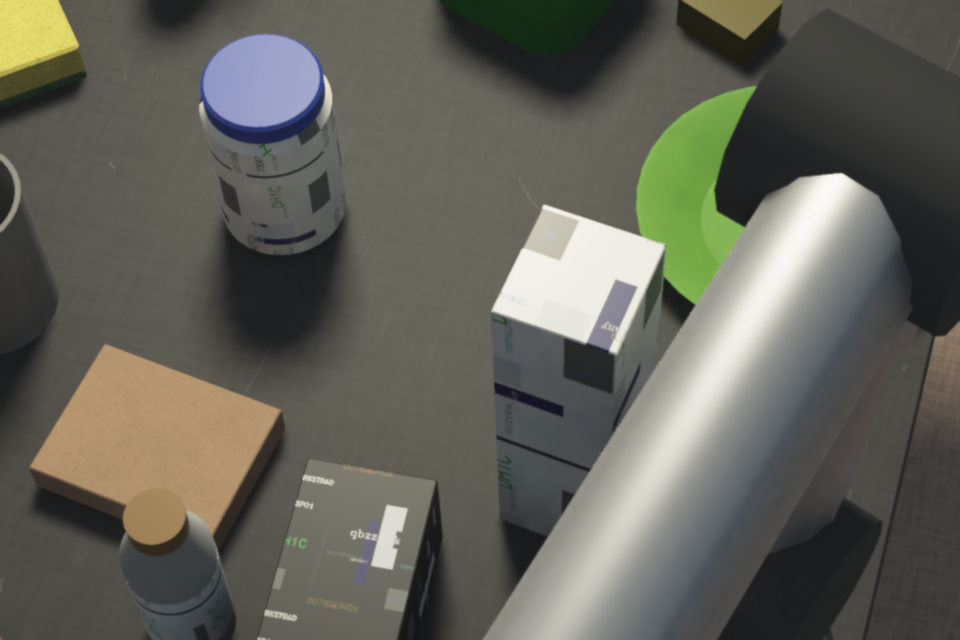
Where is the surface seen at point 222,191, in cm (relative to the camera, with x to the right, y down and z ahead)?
(-14.7, -7.3, 119.2)

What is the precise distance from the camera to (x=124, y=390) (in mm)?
1156

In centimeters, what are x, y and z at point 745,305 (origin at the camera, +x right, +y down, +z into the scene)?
(9.6, -0.5, 75.3)

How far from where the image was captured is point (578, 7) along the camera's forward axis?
4.179ft

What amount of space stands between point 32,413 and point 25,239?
0.334 feet

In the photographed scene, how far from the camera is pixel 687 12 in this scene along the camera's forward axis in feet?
4.24

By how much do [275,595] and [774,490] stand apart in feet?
1.23

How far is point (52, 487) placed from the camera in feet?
3.75

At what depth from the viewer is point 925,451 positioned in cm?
184.4

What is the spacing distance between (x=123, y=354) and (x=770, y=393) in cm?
52.6

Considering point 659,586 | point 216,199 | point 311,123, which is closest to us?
point 659,586

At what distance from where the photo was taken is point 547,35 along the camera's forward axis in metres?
1.28

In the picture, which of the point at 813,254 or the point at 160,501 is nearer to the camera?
the point at 813,254

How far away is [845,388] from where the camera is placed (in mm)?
754

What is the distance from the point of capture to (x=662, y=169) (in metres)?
1.23

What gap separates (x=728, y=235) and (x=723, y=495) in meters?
0.51

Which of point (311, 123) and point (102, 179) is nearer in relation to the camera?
point (311, 123)
